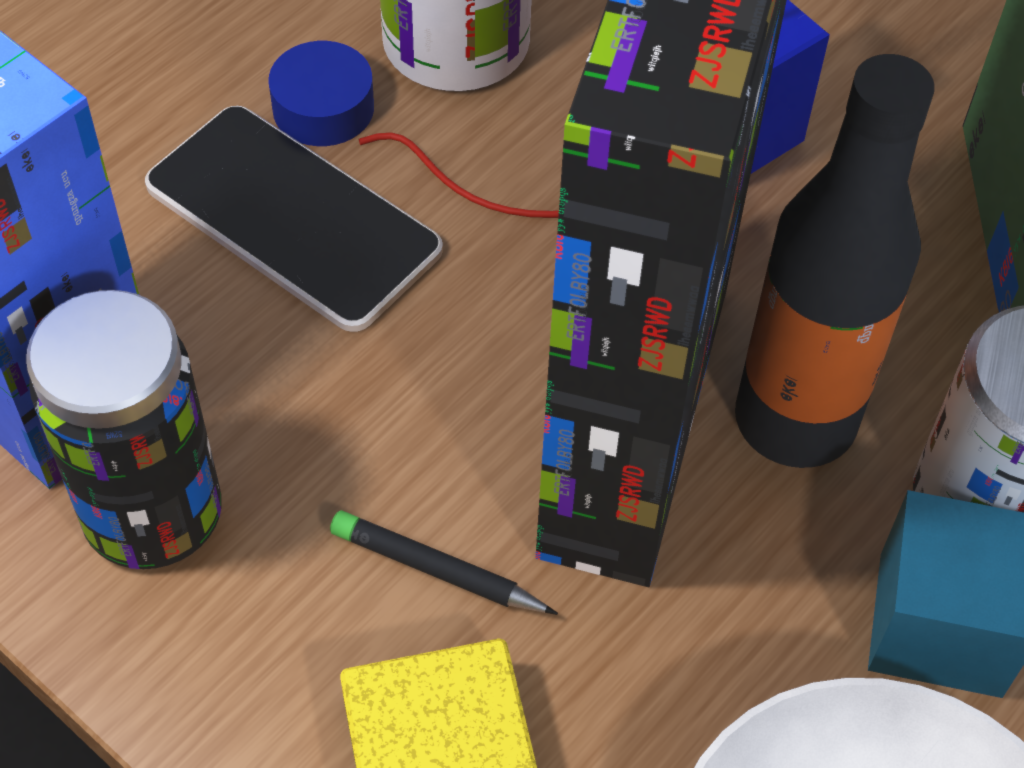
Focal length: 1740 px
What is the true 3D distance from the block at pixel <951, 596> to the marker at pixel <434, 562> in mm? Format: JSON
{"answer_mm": 225}
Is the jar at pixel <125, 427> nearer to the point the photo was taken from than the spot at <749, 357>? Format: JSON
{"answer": true}
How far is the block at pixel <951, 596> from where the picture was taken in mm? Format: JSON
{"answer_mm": 724}
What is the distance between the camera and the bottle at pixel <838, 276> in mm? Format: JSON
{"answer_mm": 707}
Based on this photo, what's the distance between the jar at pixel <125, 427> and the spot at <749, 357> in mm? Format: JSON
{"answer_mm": 285}
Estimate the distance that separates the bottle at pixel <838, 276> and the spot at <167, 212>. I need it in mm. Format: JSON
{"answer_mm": 370}
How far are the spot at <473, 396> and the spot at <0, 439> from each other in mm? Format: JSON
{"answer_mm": 223}
